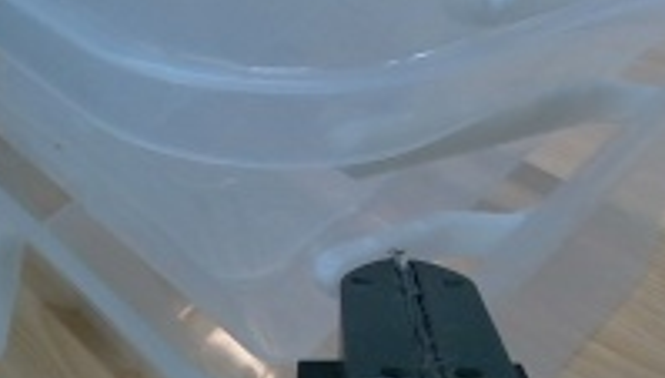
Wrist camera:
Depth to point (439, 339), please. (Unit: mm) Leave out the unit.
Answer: 89
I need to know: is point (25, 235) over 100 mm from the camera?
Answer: yes
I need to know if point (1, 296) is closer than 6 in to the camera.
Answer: no
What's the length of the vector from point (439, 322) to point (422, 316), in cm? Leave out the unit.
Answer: 0.4
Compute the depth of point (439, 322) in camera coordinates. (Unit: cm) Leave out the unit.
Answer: 9.3
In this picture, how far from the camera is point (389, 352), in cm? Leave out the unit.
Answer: 8.7
